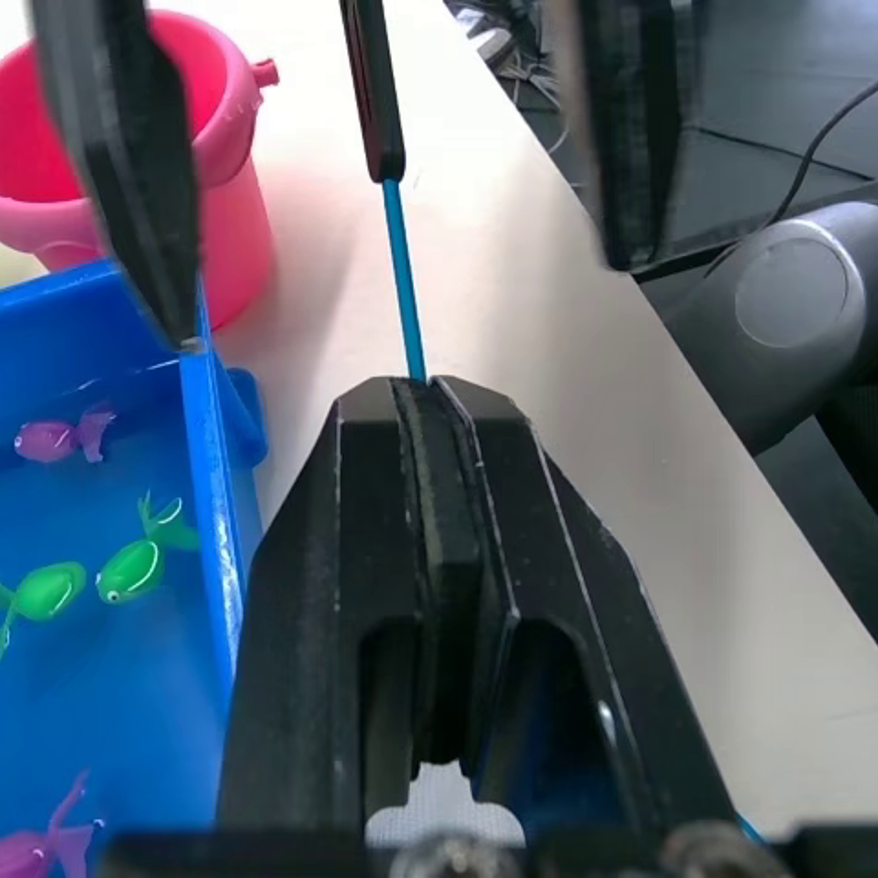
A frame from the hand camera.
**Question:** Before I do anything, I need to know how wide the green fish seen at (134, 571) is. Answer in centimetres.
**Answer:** 1.6 centimetres or so.

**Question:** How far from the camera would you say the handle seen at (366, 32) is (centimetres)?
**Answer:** 9.0 centimetres.

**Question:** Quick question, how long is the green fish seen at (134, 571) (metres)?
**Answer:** 0.024 metres.

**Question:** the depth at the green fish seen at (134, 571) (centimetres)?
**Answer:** I'd estimate 23.7 centimetres.

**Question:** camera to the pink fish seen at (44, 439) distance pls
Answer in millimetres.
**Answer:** Its depth is about 269 millimetres.

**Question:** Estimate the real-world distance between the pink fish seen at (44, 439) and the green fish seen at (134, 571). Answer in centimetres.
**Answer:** The distance is about 7.0 centimetres.

